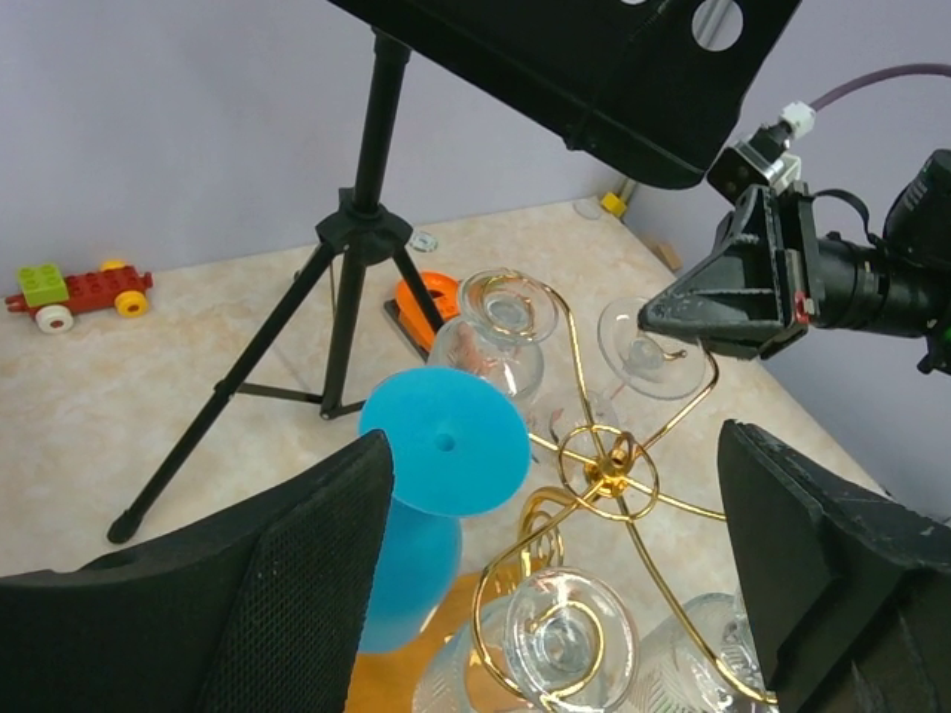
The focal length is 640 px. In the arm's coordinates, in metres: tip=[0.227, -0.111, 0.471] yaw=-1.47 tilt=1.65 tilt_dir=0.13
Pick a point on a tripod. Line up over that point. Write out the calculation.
Tripod: at (361, 233)
Going straight down, the gripper lands at: (435, 678)
Gap right in the image ≈ -0.093 m
Gap up in the image ≈ 0.294 m
Image right, in the arm's axes = (cos(yaw), sin(yaw)) = (cos(-1.47), sin(-1.47)) = (0.101, -0.995)
Image up, in the arm's axes = (-sin(yaw), cos(yaw)) = (0.995, 0.101)
Move = gap right × image right + gap up × image up = -0.093 × (0.101, -0.995) + 0.294 × (0.995, 0.101) = (0.283, 0.122) m
Target = tip + move = (0.227, -0.111) + (0.283, 0.122) = (0.510, 0.011) m
Length of the move = √(0.283² + 0.122²) = 0.308 m
Lined up before the move (within 0.02 m)? 0.308 ≥ 0.02, so no
